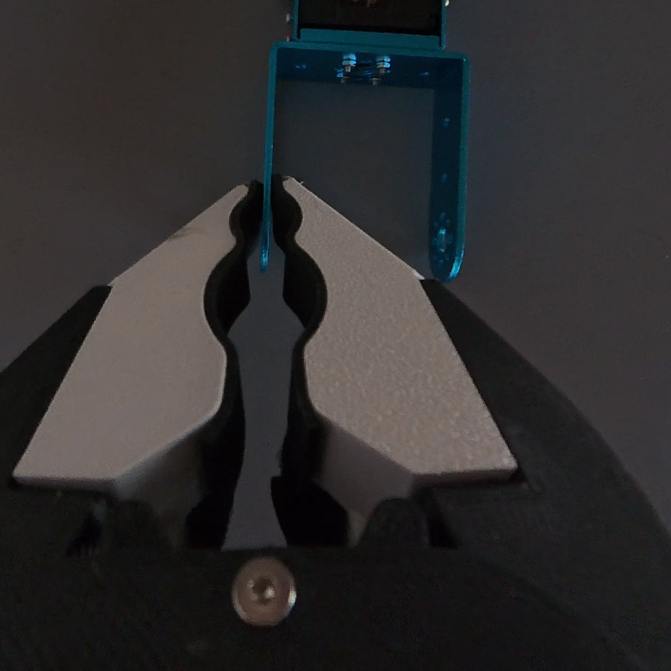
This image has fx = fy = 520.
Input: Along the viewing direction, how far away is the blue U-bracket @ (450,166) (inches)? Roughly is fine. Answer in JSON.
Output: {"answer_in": 6}
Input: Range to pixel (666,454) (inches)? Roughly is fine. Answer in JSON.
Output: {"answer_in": 7}
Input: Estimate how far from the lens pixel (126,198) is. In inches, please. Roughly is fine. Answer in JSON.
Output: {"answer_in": 6}
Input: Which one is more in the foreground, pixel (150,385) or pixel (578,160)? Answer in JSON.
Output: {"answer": "pixel (150,385)"}
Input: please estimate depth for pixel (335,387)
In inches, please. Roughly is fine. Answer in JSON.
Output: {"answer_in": 3}
